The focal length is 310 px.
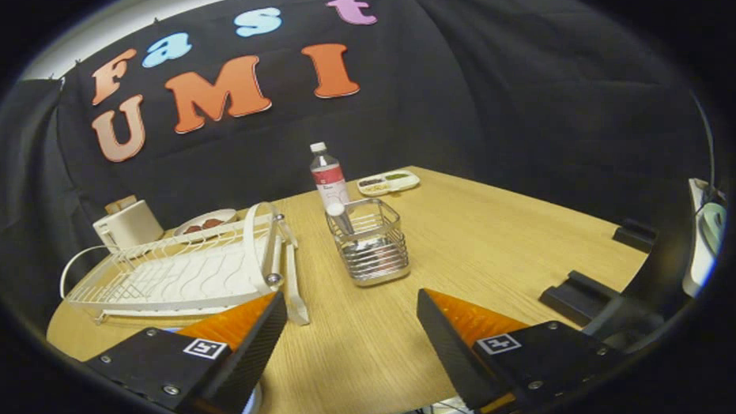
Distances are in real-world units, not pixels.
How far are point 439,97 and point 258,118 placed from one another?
0.55m

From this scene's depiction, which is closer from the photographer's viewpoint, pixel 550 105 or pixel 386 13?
pixel 550 105

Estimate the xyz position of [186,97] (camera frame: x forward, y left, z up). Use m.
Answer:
(0.696, 0.501, 0.336)

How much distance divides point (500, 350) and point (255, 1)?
3.200 feet

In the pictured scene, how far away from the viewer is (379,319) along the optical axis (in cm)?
27.9

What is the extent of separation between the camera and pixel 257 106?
0.77 metres

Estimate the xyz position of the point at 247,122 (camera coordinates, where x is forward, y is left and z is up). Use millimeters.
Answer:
(770, 323, 242)

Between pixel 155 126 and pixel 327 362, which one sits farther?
pixel 155 126

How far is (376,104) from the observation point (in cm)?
85.7

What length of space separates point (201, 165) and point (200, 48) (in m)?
0.38

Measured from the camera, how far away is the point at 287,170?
832 millimetres

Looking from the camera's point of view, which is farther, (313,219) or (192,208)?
(192,208)

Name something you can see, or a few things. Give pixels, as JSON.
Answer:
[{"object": "plate", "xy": [209, 225]}, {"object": "rack", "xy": [177, 280]}, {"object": "bench", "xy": [503, 220]}]

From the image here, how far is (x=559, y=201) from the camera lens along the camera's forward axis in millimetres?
752

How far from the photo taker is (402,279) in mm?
337

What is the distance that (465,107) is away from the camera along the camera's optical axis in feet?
3.04

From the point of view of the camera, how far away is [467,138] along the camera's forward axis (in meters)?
0.95

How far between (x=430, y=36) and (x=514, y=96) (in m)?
0.33
